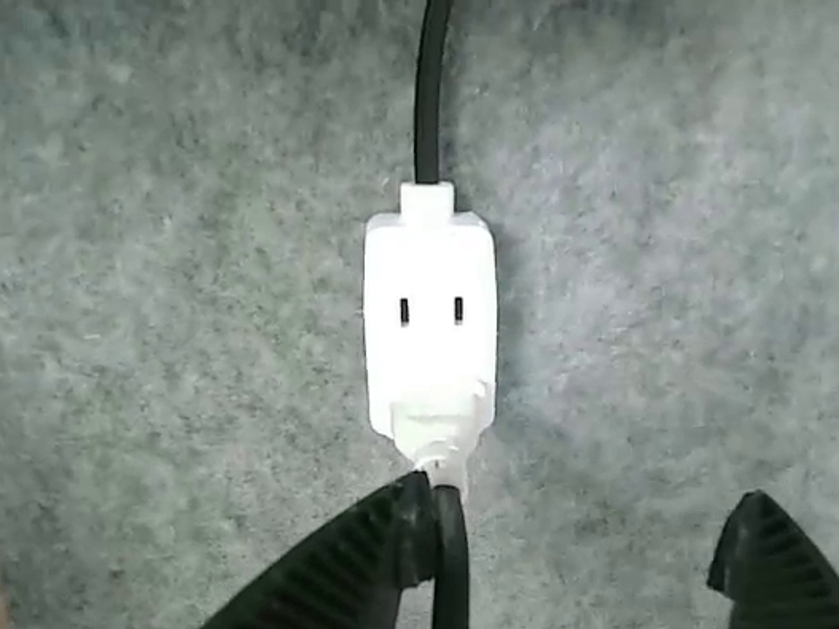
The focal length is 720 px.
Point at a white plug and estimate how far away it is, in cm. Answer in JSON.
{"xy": [429, 255], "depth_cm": 15.1}
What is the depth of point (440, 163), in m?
0.166
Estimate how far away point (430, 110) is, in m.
0.155
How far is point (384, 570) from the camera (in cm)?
10.7
